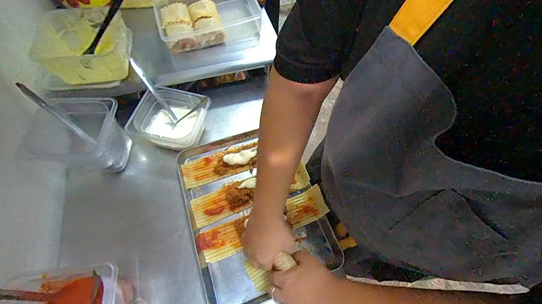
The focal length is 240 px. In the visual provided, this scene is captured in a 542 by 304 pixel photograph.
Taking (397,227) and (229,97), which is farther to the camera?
(229,97)

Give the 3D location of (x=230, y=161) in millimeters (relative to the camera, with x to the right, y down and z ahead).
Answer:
(-107, 25, 623)

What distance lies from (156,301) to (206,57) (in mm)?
605

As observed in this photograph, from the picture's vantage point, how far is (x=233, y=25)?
63.9cm

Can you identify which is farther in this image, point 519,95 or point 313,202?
point 313,202

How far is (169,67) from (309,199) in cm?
51.3

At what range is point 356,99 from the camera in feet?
0.913

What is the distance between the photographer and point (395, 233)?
0.980ft

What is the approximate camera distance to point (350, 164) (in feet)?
1.025

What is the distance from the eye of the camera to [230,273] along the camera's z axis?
520 mm

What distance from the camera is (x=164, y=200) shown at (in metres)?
0.594

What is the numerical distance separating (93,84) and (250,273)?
59.1 centimetres

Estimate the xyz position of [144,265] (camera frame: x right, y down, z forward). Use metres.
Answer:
(-0.273, 0.247, 0.512)

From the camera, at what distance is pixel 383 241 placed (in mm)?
330

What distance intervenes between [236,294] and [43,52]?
2.100 ft

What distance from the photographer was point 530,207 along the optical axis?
0.163 m

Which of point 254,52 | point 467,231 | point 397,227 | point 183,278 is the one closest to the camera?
point 467,231

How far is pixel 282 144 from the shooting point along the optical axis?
0.407m

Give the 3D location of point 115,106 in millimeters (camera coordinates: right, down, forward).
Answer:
(-353, -105, 538)

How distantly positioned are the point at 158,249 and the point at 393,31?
585mm

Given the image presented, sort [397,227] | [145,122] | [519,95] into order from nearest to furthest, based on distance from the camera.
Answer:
[519,95] < [397,227] < [145,122]

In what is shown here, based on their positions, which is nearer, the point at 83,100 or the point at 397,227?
the point at 397,227

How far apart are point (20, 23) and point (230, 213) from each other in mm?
645
